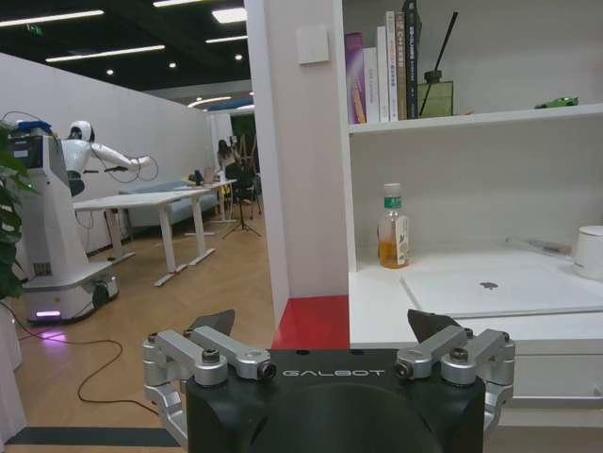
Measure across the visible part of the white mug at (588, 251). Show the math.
True size ≈ 10.3 cm
Edges: (588, 226), (588, 277)
Size in the image = 277 - 226 = 51 px
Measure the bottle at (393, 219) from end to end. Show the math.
True size ≈ 20.3 cm
Edges: (393, 183), (393, 268)
Size in the image = 268 - 183 = 85 px
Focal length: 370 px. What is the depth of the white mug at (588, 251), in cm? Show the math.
Depth = focal length × true size / size in the image = 370 × 10.3 / 51 = 74.7 cm
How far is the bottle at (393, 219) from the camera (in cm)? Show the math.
Depth = focal length × true size / size in the image = 370 × 20.3 / 85 = 88.4 cm
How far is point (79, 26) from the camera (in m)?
6.405
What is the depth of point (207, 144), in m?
6.816
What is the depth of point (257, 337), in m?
2.203
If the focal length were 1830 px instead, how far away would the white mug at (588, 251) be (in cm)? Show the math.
Depth = focal length × true size / size in the image = 1830 × 10.3 / 51 = 369.6 cm
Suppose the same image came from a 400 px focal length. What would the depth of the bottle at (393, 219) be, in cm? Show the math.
Depth = focal length × true size / size in the image = 400 × 20.3 / 85 = 95.5 cm
